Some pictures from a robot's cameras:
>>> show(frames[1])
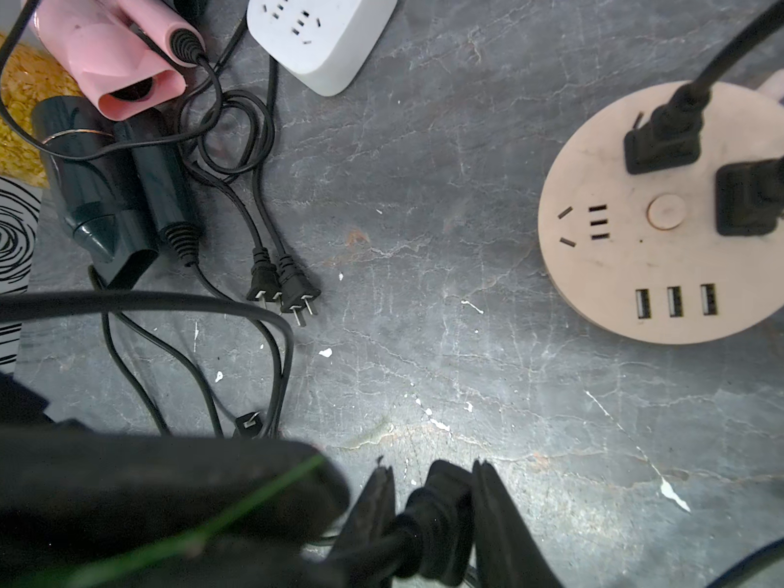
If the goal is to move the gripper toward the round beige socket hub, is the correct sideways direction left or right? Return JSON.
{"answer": "right"}
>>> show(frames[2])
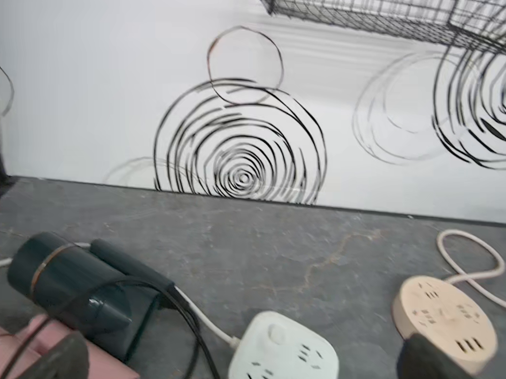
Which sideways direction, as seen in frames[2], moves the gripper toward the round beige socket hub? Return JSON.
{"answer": "right"}
